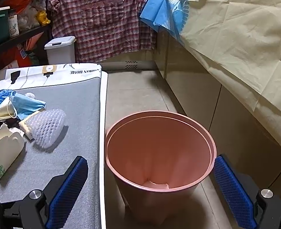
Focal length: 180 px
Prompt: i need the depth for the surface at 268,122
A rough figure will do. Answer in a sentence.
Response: The depth is 218 millimeters.

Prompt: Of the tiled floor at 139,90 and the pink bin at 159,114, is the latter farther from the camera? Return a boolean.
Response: false

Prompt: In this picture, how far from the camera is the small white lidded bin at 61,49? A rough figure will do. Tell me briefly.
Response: 1034 millimeters or so.

